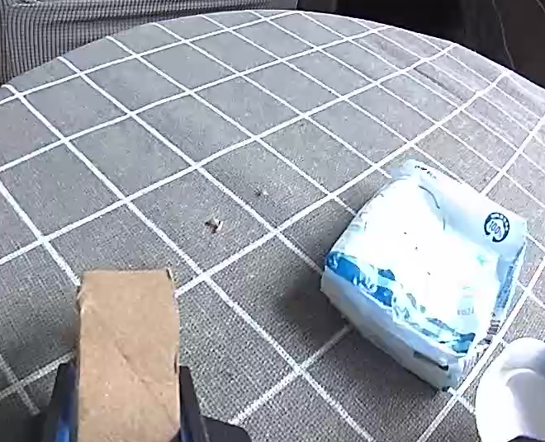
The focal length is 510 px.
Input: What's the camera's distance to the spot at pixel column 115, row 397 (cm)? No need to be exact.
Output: about 9 centimeters
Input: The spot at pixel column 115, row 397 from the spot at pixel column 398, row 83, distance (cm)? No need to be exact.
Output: about 24 centimeters
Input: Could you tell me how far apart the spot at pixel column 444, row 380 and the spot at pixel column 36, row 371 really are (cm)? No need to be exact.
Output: about 12 centimeters
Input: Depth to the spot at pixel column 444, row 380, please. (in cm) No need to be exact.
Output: about 14 centimeters
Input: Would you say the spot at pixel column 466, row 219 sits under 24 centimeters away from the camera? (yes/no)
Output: yes
